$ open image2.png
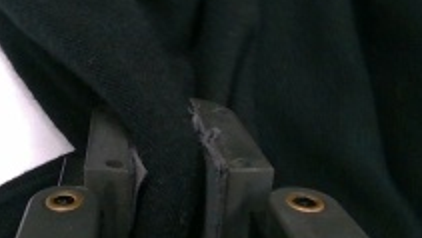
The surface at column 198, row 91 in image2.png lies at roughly 116 mm from the camera.
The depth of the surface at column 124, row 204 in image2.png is 77 mm.
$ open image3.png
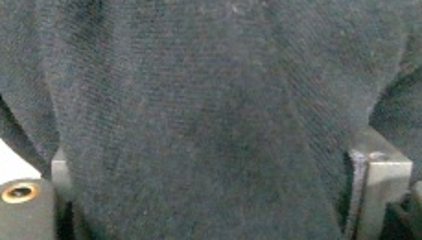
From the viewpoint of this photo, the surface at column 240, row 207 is 69 mm away.
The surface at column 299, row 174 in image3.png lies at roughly 70 mm from the camera.
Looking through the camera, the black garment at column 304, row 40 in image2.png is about 132 mm away.
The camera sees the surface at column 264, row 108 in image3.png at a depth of 68 mm.
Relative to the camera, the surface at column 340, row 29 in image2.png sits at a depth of 134 mm.
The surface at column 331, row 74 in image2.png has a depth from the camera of 125 mm.
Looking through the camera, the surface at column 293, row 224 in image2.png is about 69 mm away.
